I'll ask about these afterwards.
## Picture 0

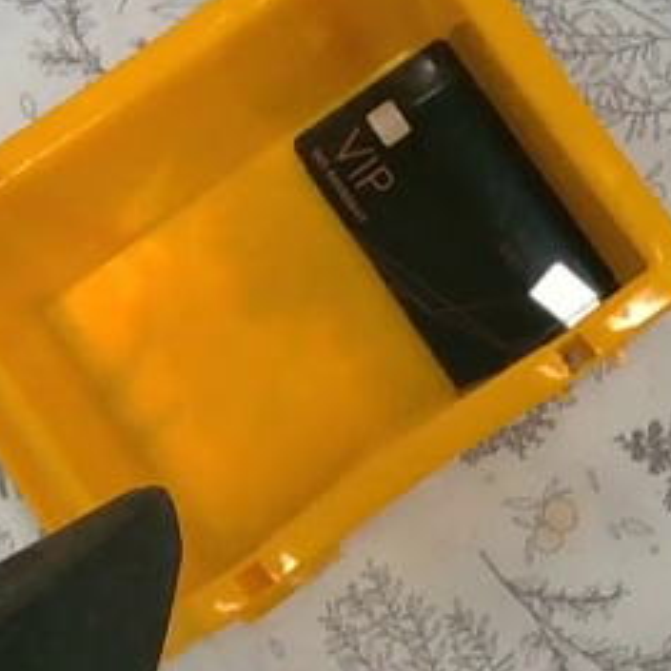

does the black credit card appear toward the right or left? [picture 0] right
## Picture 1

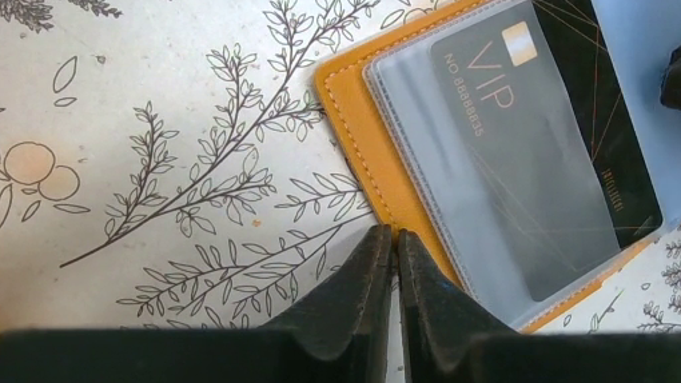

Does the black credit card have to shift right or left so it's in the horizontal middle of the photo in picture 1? left
